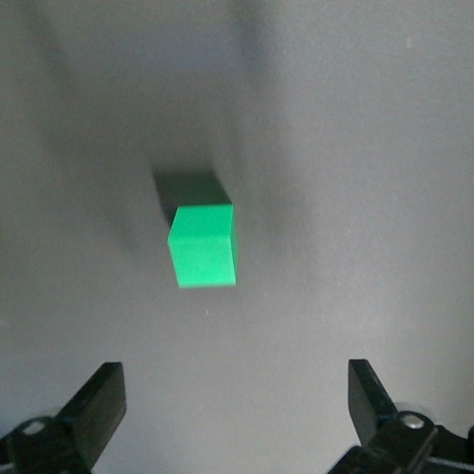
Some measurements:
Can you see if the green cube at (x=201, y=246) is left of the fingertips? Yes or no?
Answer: Yes
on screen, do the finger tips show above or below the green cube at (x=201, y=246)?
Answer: Below
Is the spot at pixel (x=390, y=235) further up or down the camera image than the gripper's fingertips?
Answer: Up
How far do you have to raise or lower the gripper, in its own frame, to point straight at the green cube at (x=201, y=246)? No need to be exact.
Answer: 6cm up
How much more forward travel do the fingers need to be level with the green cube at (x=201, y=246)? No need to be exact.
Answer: 5cm
